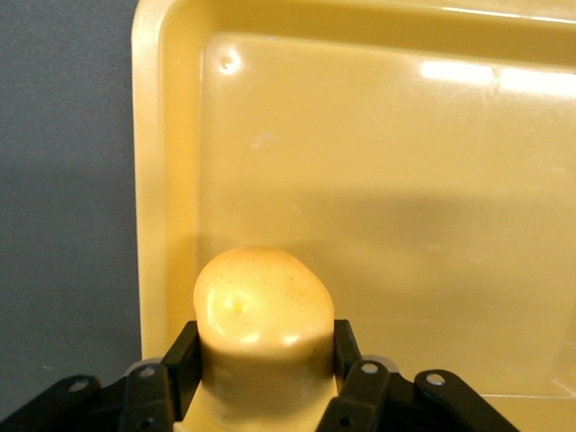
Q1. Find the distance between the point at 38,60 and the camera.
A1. 181 millimeters

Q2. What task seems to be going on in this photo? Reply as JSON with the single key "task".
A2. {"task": "picking up or placing a rounded yellow object at a yellow tray"}

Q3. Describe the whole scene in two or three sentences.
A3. A black two-fingered gripper holds a smooth, rounded yellow object over a shiny yellow tray. The tray is otherwise empty in view and reflects bright lights near its upper right. A plain dark grey surface is visible on the left.

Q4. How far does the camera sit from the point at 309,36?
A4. 180 millimeters

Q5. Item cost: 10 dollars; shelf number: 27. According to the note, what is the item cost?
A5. The item cost is 10 dollars.

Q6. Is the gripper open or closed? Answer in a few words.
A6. Closed around an object

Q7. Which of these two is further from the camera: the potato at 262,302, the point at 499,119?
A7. the point at 499,119

